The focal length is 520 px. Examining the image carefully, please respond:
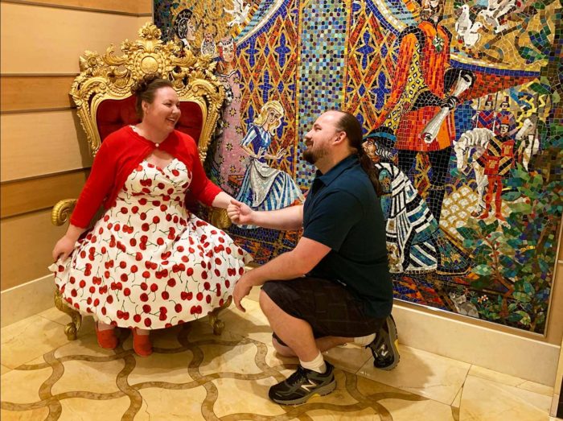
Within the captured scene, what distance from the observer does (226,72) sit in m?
3.00

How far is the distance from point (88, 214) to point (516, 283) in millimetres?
1983

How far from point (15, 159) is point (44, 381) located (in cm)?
109

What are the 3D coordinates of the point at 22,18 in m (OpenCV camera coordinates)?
(-1.22, -0.90, 2.47)

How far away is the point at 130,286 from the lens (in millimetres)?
2334

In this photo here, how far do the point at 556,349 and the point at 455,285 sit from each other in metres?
0.50

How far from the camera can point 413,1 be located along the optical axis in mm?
2359

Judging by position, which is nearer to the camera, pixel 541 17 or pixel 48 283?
pixel 541 17

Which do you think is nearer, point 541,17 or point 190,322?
point 541,17

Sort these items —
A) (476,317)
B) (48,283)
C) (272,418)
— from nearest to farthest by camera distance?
(272,418) → (476,317) → (48,283)

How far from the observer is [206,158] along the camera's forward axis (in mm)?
3178

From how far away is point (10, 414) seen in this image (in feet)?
6.75

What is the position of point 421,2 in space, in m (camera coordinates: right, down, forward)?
(0.62, -0.93, 2.34)

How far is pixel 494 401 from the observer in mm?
2240

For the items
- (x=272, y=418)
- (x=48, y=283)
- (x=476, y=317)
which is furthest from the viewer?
(x=48, y=283)

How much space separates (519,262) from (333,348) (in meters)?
0.97

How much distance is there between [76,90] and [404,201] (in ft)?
5.89

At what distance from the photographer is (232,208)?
2.50 meters

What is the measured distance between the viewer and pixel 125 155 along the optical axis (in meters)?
2.38

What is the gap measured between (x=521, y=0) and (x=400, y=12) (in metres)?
0.50

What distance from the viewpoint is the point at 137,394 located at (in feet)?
7.21

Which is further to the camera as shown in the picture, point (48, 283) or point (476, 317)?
point (48, 283)

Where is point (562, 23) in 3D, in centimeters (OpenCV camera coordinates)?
(112, -75, 210)
